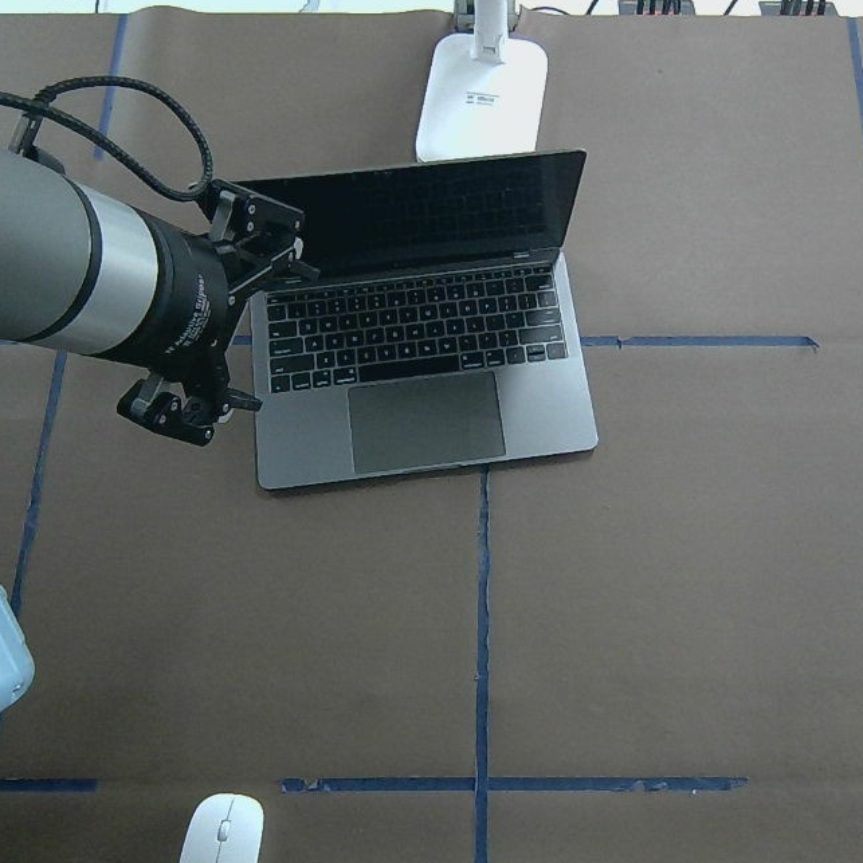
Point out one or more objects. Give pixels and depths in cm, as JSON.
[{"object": "grey open laptop", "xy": [404, 317], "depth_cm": 89.5}, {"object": "white desk lamp", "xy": [483, 91], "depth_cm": 97.0}]
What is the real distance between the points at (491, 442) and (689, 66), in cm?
49.1
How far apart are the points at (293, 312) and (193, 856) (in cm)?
47.8
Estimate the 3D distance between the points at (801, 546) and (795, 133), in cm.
44.9
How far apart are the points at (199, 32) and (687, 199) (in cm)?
56.1
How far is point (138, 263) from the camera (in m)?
0.419
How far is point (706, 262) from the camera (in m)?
0.933
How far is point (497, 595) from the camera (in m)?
0.813
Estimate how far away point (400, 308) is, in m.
0.897
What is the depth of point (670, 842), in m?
0.742
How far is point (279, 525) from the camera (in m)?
0.832
